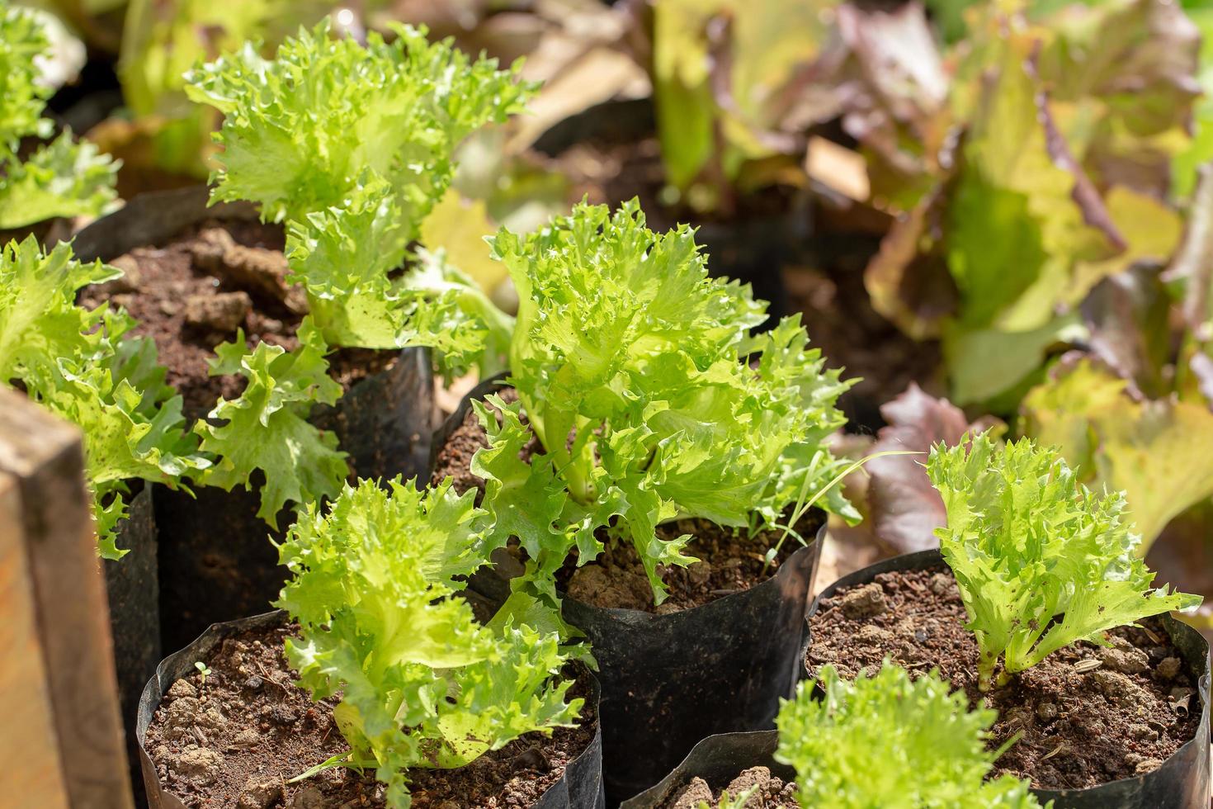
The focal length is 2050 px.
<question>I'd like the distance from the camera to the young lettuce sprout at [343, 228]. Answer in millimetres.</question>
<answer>643 mm</answer>
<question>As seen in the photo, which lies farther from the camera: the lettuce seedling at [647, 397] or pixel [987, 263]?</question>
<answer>pixel [987, 263]</answer>
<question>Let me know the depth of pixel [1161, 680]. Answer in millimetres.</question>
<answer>619 mm</answer>
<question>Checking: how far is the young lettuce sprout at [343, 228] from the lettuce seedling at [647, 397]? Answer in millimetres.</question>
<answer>112 mm</answer>
